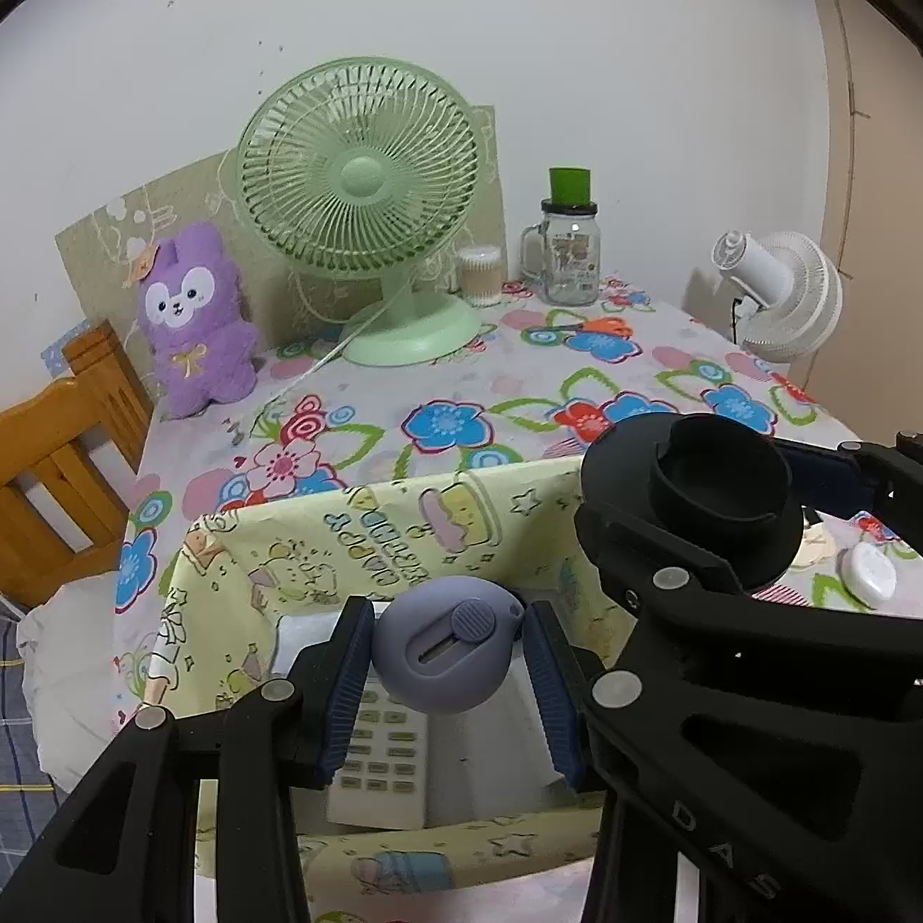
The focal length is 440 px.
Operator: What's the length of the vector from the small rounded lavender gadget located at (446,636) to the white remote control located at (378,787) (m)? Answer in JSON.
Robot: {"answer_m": 0.105}
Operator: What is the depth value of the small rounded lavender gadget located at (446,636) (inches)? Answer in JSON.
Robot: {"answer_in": 4.5}
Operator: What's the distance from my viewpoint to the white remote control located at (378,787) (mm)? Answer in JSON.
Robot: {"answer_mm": 160}
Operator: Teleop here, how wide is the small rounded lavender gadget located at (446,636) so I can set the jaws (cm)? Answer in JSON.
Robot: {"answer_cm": 3.8}
